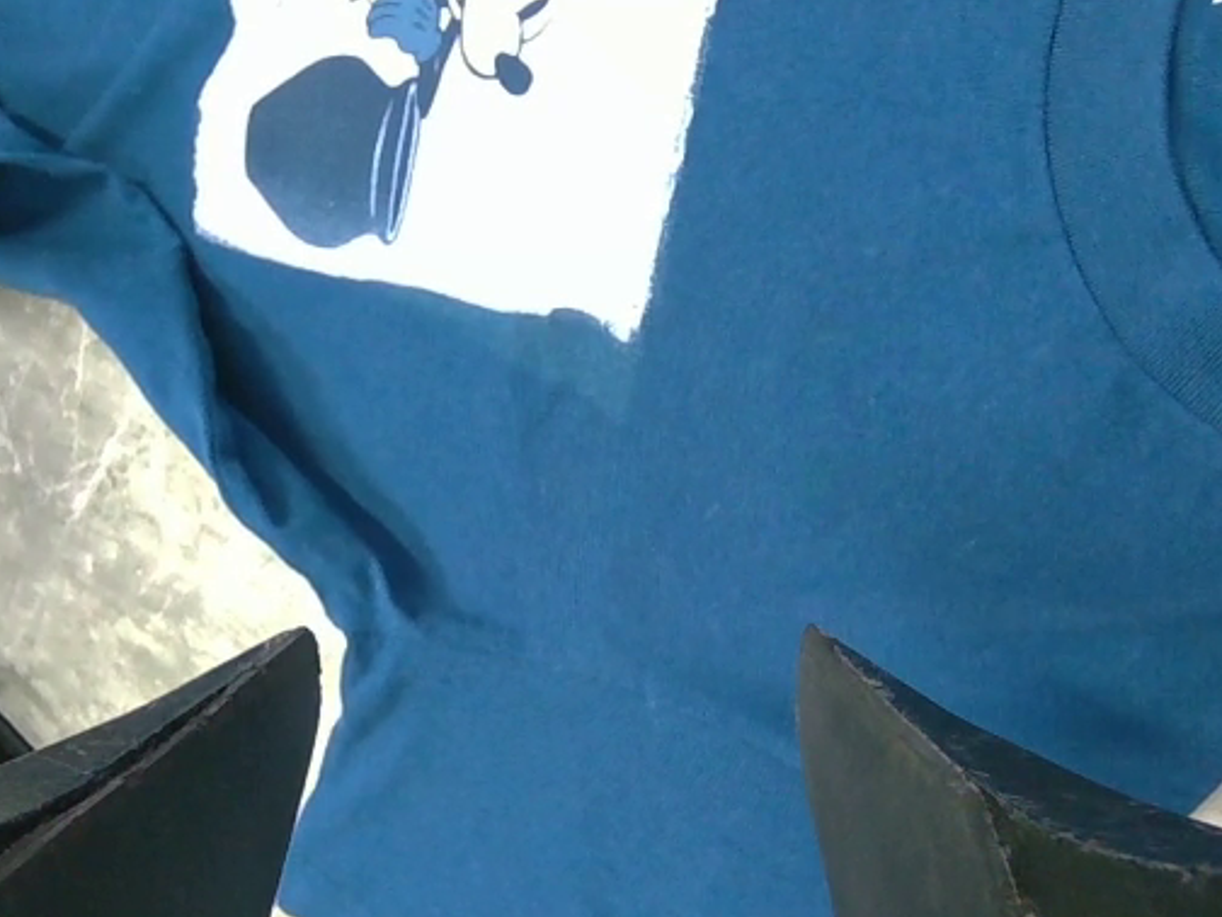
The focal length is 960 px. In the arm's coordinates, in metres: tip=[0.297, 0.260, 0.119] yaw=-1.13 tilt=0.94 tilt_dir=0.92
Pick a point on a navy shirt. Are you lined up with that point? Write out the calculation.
Navy shirt: at (634, 316)
Spot straight below the gripper: (788, 584)
Gap right in the picture ≈ -0.042 m
Gap up in the picture ≈ 0.067 m
Picture right, in the arm's axes = (cos(yaw), sin(yaw)) = (cos(-1.13), sin(-1.13)) = (0.427, -0.904)
Picture up, in the arm's axes = (-sin(yaw), cos(yaw)) = (0.904, 0.427)
Move = gap right · picture right + gap up · picture up = -0.042 · (0.427, -0.904) + 0.067 · (0.904, 0.427) = (0.043, 0.067) m
Goal = tip + move = (0.297, 0.260) + (0.043, 0.067) = (0.340, 0.327) m
Length of the move = √(0.043² + 0.067²) = 0.080 m
Lined up (within 0.02 m)? 0.080 ≥ 0.02, so no
